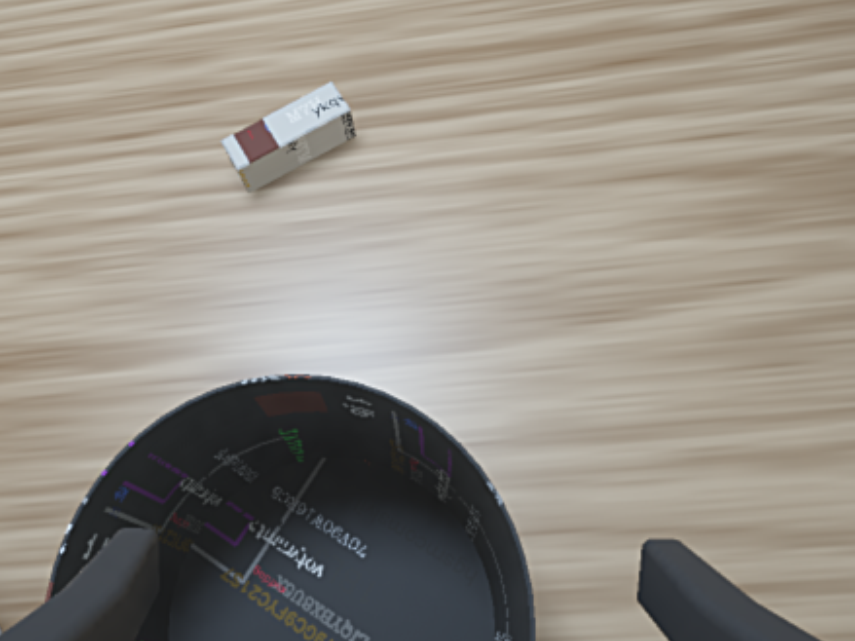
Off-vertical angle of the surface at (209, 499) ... 8°
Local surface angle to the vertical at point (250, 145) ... 90°
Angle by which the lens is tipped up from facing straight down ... 22°
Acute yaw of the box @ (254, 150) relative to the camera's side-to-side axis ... 30°
